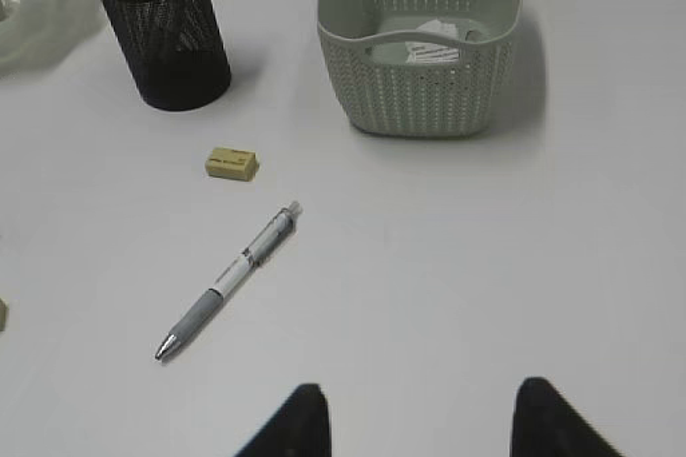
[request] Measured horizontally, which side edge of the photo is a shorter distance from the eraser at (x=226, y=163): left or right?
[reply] Left.
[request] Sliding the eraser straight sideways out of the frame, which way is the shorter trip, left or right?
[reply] Left.
